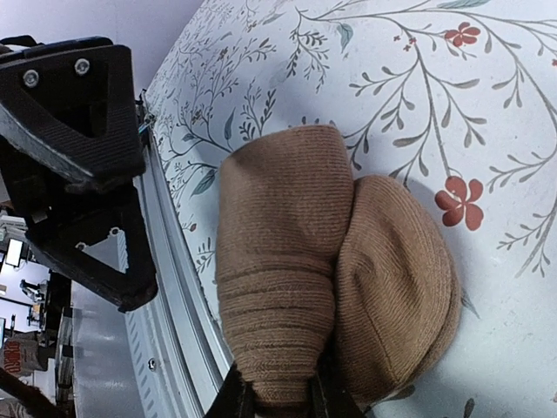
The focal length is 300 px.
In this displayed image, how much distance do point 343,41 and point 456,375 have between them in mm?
164

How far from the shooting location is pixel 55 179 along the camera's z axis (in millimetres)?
115

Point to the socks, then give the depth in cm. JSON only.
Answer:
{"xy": [287, 262], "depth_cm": 8.1}

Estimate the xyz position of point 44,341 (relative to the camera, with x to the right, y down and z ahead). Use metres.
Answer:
(-2.358, 1.346, 2.108)

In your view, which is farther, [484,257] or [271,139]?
[271,139]

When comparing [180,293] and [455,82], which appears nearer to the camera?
[455,82]

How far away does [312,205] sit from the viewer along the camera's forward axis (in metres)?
0.088

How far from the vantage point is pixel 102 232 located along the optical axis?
13.0cm

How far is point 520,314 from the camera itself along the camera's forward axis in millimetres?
59

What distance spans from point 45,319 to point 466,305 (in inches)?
145.81

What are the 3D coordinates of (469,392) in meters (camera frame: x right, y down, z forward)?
(0.054, 0.053, 0.061)

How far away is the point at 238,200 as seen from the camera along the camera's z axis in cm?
9.1

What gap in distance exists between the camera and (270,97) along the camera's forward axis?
0.181m

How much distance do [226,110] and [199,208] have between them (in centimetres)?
8.0

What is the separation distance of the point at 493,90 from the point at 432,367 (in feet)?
0.310

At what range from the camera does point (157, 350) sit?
189 millimetres

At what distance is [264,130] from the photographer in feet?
0.568

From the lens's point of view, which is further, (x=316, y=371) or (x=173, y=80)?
(x=173, y=80)
